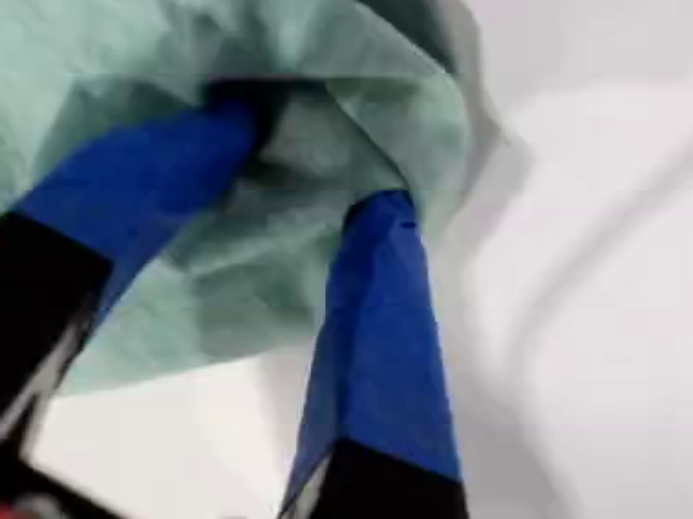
The spot at pixel (595,92) sits 19.0 centimetres from the camera.
The spot at pixel (635,331) sits 21.3 centimetres from the camera.
The spot at pixel (556,391) sits 22.2 centimetres from the camera.
The spot at pixel (520,103) sits 19.5 centimetres from the camera.
The spot at pixel (174,410) sits 26.3 centimetres from the camera.
The spot at pixel (529,497) sits 23.6 centimetres from the camera.
distance from the spot at pixel (675,200) to the spot at pixel (520,103) is roughly 4.0 centimetres
